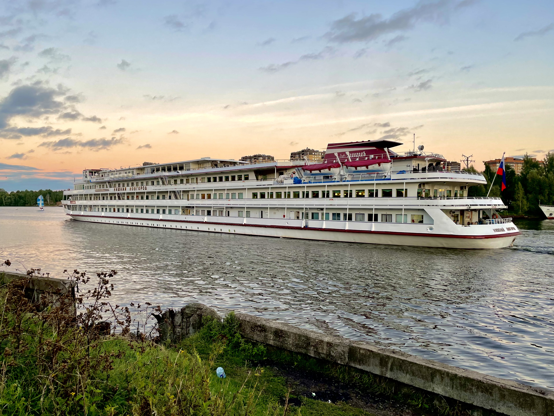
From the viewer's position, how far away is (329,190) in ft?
128

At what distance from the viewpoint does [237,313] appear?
28.3 feet

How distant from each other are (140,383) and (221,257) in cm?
2333

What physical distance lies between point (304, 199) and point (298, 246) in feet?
23.0

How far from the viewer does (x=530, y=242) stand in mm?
37094

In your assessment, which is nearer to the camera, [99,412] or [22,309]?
[99,412]

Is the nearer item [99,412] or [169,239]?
[99,412]

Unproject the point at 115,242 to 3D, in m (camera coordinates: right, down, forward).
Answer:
(-15.80, 3.38, 36.84)

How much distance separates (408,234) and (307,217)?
11.3 m

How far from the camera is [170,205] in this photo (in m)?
56.2

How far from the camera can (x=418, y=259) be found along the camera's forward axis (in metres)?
26.8

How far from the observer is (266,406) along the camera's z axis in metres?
5.70

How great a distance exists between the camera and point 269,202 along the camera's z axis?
43.1 m

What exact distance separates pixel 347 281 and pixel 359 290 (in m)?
1.97

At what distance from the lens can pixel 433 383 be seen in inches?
231

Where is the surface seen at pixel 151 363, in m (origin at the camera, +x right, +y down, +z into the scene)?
(-2.00, 2.48, 6.02)

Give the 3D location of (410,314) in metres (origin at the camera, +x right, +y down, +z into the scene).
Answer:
(4.96, 3.93, 13.99)

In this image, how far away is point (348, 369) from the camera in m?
6.84

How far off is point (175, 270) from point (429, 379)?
18.7 meters

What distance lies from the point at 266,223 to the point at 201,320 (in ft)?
109

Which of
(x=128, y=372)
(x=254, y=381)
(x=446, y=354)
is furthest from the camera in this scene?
(x=446, y=354)

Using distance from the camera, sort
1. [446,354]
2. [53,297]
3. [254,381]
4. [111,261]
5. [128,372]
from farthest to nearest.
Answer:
1. [111,261]
2. [446,354]
3. [53,297]
4. [254,381]
5. [128,372]

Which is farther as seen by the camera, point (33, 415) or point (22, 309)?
point (22, 309)
